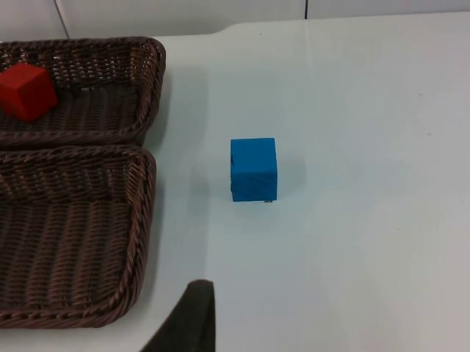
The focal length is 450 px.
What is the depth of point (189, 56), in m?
0.675
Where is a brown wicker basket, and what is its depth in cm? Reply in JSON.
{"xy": [77, 203], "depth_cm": 48.7}
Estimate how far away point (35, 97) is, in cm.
55.8
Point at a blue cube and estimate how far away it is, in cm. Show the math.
Position in the image: (253, 165)
Endpoints: (254, 138), (254, 200)
Size in pixels = 200 - 138 = 62 px
Physical size ~ 6.6 cm
Depth = focal length * physical size / size in pixels = 450 * 6.6 / 62 = 47.9 cm
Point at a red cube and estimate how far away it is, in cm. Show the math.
Position in the image: (28, 95)
Endpoints: (29, 64), (29, 121)
Size in pixels = 121 - 64 = 57 px
Physical size ~ 7.0 cm
Depth = focal length * physical size / size in pixels = 450 * 7.0 / 57 = 55.3 cm
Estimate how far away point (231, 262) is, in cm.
43.9
